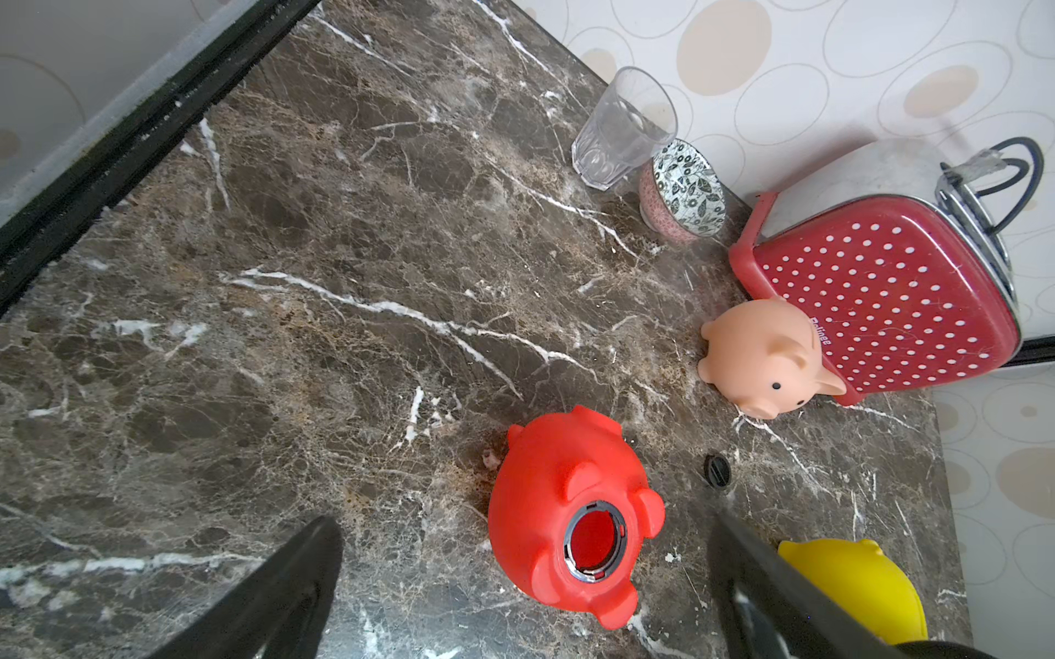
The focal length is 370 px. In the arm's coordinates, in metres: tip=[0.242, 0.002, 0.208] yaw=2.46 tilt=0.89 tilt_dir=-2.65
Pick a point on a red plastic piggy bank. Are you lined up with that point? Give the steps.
Red plastic piggy bank: pixel (577, 509)
Where the gripper would land, going straight down: (401, 491)
Offset right in the image ≈ 0.086 m
Offset up in the image ≈ -0.006 m
Image right, in the arm's axes = (cos(yaw), sin(yaw)) = (cos(2.46), sin(2.46)) = (-0.777, 0.630)
Image up, in the arm's axes = (-sin(yaw), cos(yaw)) = (-0.630, -0.777)
Move = offset right × image right + offset up × image up = 0.086 × (-0.777, 0.630) + (-0.006) × (-0.630, -0.777) = (-0.063, 0.059) m
Goal = tip + move = (0.242, 0.002) + (-0.063, 0.059) = (0.179, 0.061) m
Distance to move = √((-0.063)² + 0.059²) = 0.086 m
Lined up (within 0.02 m)? 0.086 ≥ 0.02, so no
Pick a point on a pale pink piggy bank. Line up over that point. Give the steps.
Pale pink piggy bank: pixel (764, 367)
Where the gripper would land, going straight down: (401, 491)
Offset right in the image ≈ 0.321 m
Offset up in the image ≈ 0.101 m
Image right, in the arm's axes = (cos(yaw), sin(yaw)) = (cos(2.46), sin(2.46)) = (-0.777, 0.630)
Image up, in the arm's axes = (-sin(yaw), cos(yaw)) = (-0.630, -0.777)
Move = offset right × image right + offset up × image up = 0.321 × (-0.777, 0.630) + 0.101 × (-0.630, -0.777) = (-0.313, 0.124) m
Goal = tip + move = (0.242, 0.002) + (-0.313, 0.124) = (-0.071, 0.126) m
Distance to move = √((-0.313)² + 0.124²) = 0.337 m
Lined up already (within 0.02 m)? 0.337 ≥ 0.02, so no
